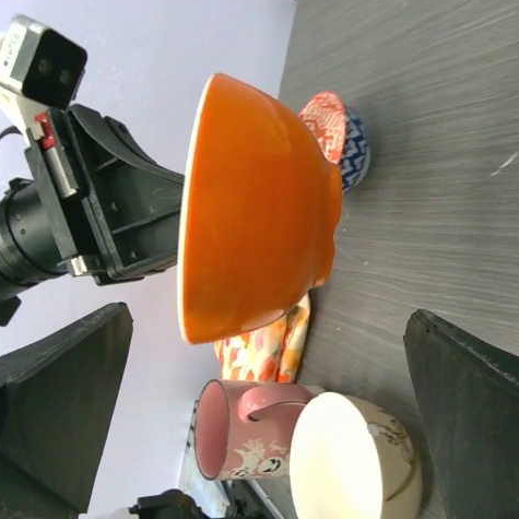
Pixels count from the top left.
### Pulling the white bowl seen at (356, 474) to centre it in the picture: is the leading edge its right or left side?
left

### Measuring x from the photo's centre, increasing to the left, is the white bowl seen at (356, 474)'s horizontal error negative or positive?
negative

